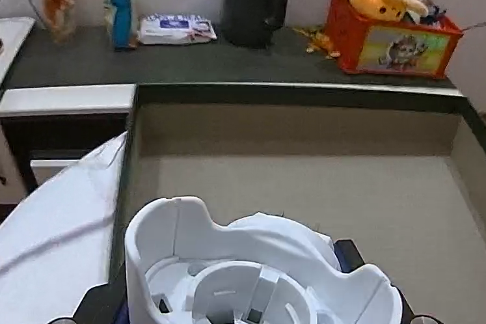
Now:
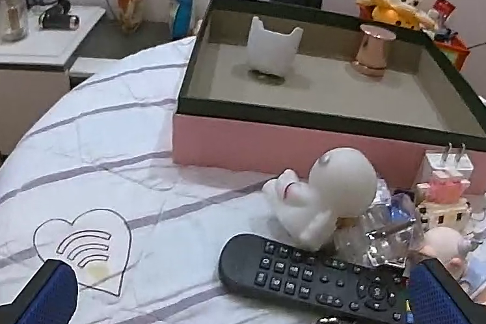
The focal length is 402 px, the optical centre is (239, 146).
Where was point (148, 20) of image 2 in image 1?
[84, 25]
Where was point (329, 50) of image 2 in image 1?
[328, 143]
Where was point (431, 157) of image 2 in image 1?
out of view
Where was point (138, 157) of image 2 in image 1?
out of view
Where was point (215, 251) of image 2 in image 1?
out of view
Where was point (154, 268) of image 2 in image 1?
out of view
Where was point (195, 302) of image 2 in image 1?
out of view
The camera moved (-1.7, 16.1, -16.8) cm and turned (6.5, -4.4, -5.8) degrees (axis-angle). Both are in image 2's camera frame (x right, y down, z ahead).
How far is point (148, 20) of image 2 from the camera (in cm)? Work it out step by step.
Same point in image 1: (84, 25)
Lens distortion: too large to triangulate
Depth by eye ~ 124.5 cm
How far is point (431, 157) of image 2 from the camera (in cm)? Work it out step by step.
Same point in image 1: out of view, so can't triangulate
Depth by eye ~ 28.2 cm
